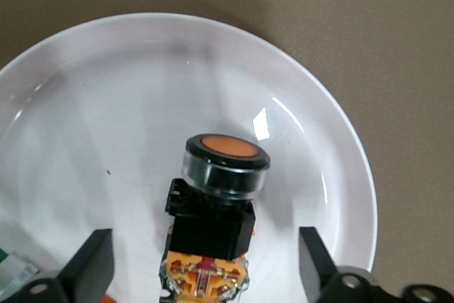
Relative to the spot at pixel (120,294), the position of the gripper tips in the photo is higher.
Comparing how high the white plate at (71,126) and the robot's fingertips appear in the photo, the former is higher.
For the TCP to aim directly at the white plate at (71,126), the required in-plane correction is 58 mm left and 52 mm up.
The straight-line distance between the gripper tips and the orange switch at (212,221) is 32 mm.
